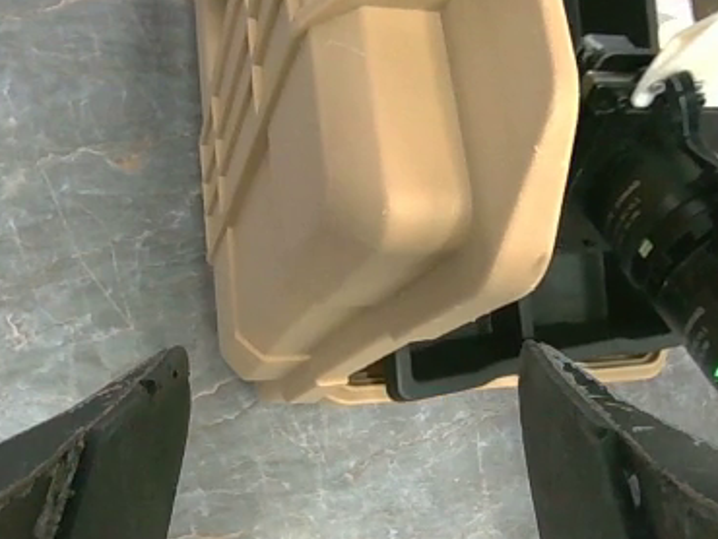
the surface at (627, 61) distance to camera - 303 millimetres
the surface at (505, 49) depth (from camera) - 156 millimetres
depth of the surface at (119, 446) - 106 millimetres
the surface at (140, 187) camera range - 545 millimetres
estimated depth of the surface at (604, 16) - 463 millimetres
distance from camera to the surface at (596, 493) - 99 millimetres
